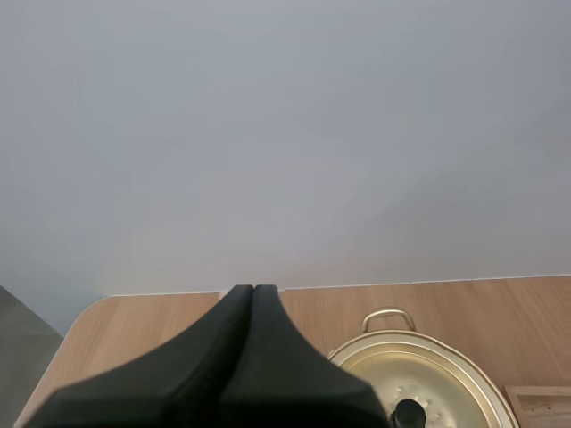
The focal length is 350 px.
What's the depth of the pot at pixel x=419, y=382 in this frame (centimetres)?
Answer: 31.2cm
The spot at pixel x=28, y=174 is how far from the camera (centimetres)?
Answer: 37.2cm
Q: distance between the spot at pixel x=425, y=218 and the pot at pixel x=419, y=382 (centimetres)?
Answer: 17.7cm
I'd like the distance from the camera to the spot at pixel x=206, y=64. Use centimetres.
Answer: 28.9cm
